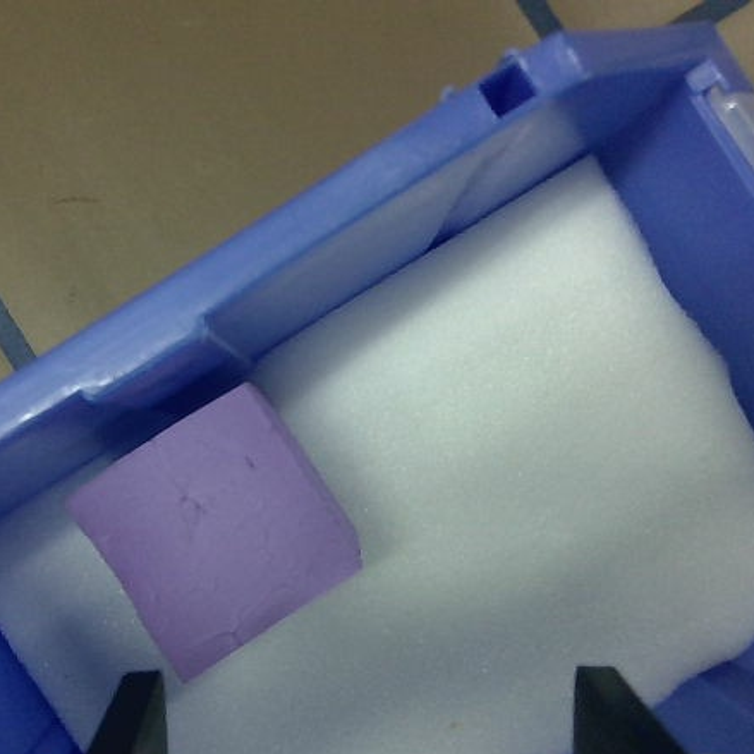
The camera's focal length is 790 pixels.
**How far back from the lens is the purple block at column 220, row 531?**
20.9 cm

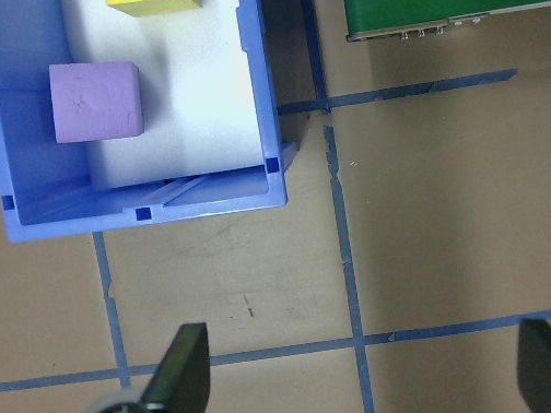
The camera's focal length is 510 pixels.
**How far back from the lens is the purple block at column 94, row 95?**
39.3 cm

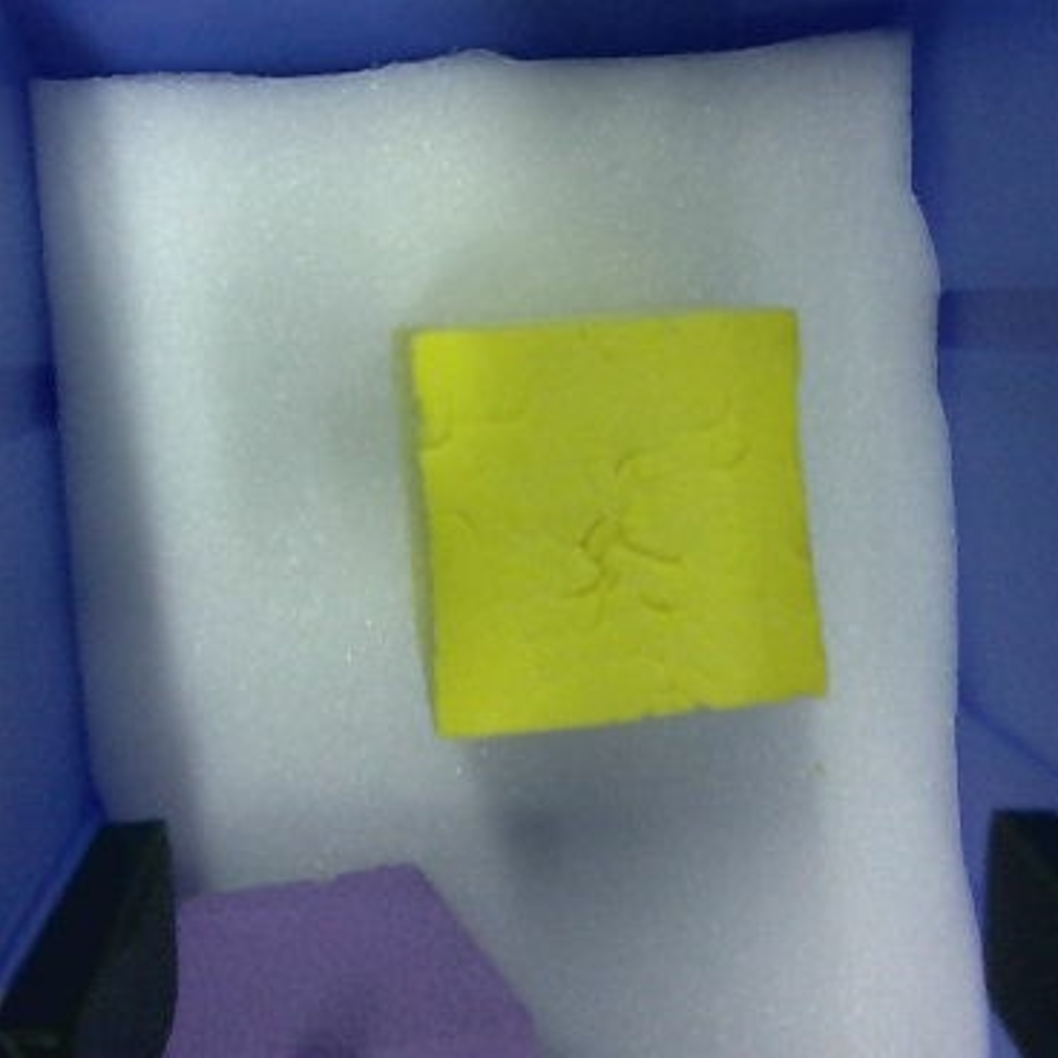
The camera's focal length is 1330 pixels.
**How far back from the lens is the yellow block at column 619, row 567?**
20.3 cm

